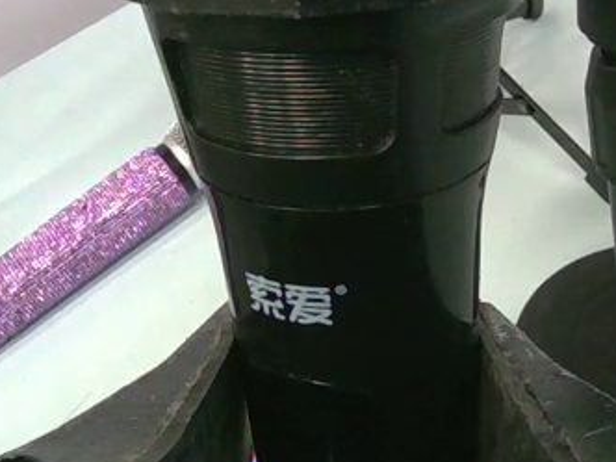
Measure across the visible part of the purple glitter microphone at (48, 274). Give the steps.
Actual size ≈ 3.9 cm
Edges: (23, 241), (65, 297)
Size in pixels = √((65 − 23)² + (297 − 241)²) = 70 px
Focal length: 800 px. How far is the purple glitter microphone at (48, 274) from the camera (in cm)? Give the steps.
Depth = focal length × actual size / size in pixels = 800 × 3.9 / 70 = 44.6 cm
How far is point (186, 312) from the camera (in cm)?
42.2
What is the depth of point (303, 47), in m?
0.080
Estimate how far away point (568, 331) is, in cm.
32.7
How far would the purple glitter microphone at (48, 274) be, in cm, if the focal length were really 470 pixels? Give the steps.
Depth = focal length × actual size / size in pixels = 470 × 3.9 / 70 = 26.2 cm
